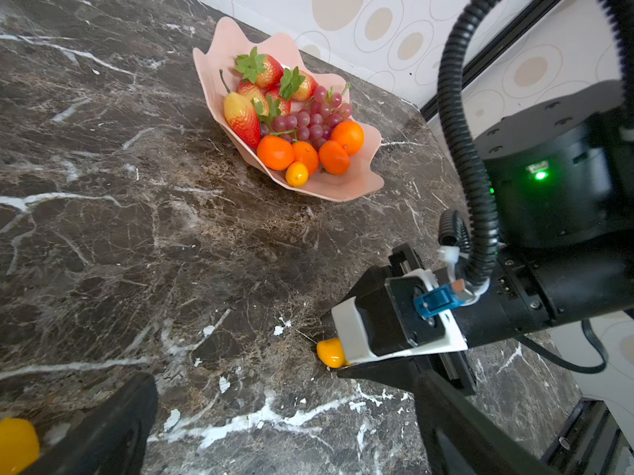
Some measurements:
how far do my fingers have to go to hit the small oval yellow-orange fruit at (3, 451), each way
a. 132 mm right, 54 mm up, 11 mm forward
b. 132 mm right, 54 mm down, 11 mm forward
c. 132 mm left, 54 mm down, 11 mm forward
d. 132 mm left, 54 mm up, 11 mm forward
c

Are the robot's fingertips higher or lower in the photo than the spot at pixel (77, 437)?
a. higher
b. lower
a

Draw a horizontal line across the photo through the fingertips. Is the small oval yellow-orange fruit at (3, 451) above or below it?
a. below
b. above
a

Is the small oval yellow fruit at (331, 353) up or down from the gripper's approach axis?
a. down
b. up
a

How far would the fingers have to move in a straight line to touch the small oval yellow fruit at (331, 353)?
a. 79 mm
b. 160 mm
b

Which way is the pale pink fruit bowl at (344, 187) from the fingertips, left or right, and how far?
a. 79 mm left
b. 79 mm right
b

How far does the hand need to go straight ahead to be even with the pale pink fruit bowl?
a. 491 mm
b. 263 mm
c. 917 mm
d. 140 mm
b

